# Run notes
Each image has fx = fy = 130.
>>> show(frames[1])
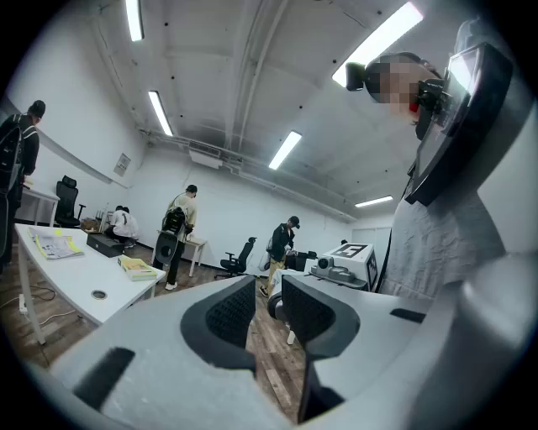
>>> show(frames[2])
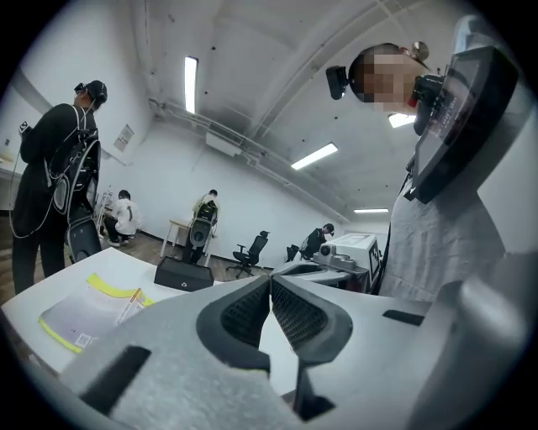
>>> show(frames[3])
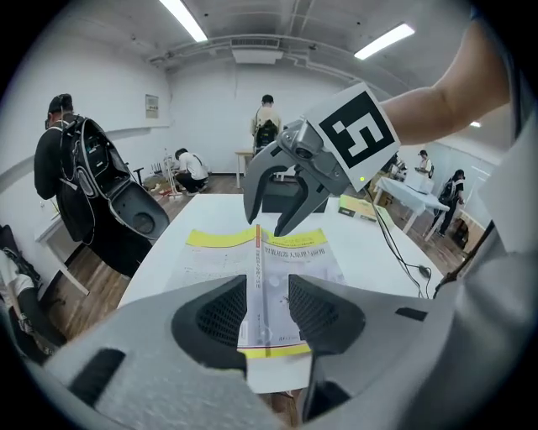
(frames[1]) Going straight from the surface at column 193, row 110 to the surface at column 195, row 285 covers 3.7 m.
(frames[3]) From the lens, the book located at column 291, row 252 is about 0.3 m away.
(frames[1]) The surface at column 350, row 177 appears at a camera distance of 3.6 m.
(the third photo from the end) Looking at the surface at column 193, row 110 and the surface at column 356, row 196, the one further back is the surface at column 356, row 196.
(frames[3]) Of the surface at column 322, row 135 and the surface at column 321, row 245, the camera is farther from the surface at column 321, row 245.
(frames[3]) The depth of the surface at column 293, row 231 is 0.4 m.
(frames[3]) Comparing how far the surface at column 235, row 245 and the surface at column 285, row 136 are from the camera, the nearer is the surface at column 285, row 136.
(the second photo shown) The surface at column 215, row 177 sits 3.3 m from the camera.
